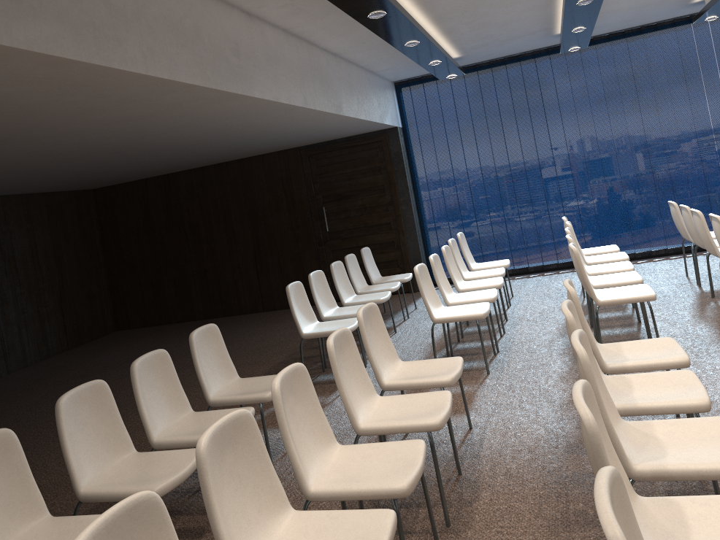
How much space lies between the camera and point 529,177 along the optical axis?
9.05 metres

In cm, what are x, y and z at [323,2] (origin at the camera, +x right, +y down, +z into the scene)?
(-30, -213, 487)

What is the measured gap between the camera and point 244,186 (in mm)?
10093

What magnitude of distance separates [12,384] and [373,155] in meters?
5.64

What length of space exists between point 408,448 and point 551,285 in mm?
5819

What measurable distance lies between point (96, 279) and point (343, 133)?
506cm

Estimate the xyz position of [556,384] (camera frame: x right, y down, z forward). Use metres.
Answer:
(1.41, 0.80, 4.77)

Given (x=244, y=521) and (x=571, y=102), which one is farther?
(x=571, y=102)

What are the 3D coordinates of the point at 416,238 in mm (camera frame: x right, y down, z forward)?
(834, -462, 9468)

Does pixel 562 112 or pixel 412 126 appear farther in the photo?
pixel 412 126

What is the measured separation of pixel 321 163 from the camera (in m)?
9.73

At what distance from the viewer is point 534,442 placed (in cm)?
390

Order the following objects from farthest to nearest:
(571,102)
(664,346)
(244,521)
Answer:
(571,102) > (664,346) > (244,521)

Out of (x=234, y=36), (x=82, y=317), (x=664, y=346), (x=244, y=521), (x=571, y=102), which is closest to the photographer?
(x=244, y=521)

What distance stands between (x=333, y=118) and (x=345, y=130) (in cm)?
164

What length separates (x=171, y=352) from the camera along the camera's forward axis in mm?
8475

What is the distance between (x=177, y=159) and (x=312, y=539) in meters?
6.89

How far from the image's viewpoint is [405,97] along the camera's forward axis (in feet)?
30.7

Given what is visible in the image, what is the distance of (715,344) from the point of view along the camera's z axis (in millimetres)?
4977

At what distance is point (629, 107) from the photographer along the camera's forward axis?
27.9 ft

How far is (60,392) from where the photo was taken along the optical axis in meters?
7.41

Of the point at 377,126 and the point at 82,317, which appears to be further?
the point at 82,317

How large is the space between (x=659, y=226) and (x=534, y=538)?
22.5ft
